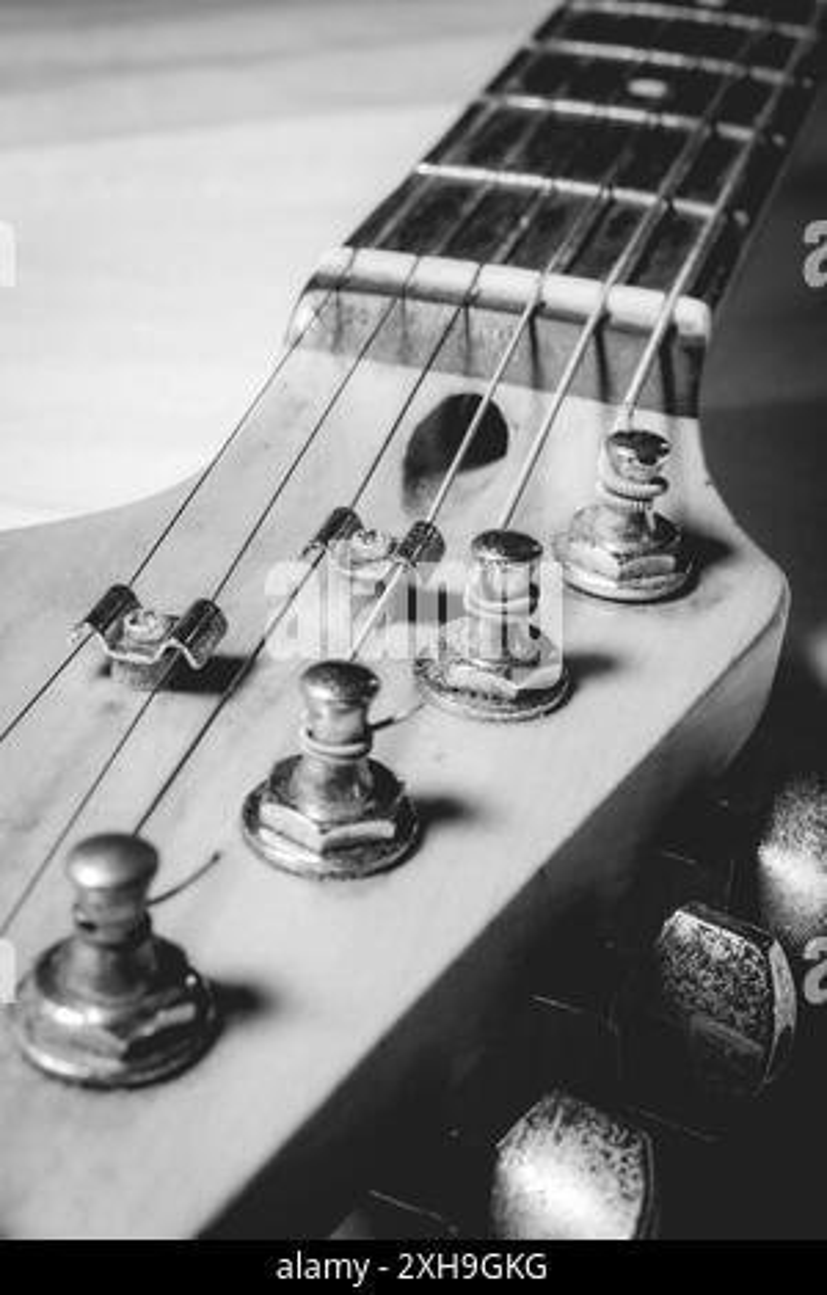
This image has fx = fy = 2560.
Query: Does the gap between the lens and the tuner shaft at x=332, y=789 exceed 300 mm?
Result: no
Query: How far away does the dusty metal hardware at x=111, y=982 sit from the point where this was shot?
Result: about 198 mm
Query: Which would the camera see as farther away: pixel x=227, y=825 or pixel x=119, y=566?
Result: pixel x=119, y=566
